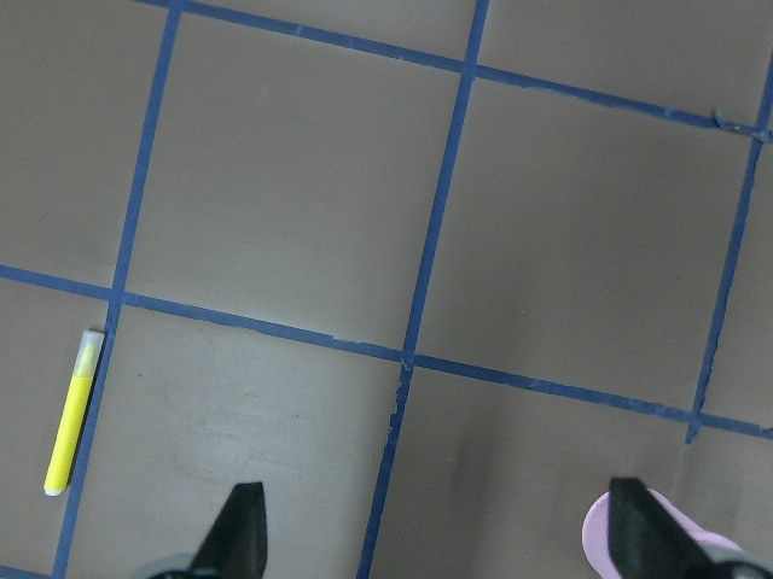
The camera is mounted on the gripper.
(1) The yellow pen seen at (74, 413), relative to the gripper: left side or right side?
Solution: I'm going with left.
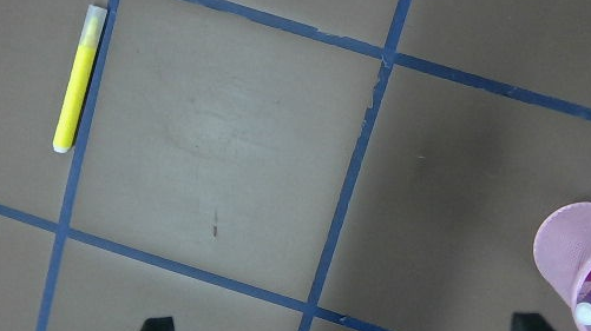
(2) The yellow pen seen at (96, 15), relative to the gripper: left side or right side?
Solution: I'm going with left.
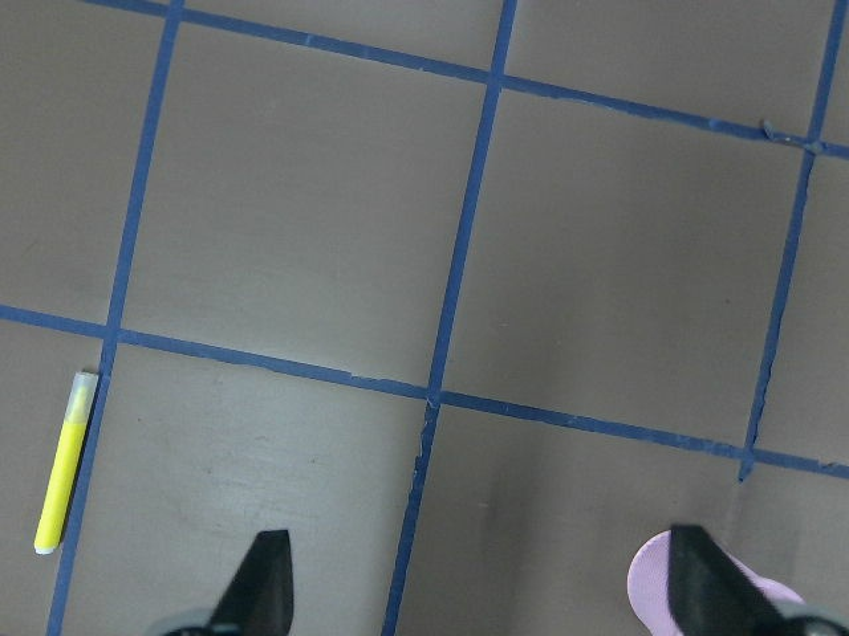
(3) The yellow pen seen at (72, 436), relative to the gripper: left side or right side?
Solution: I'm going with left.
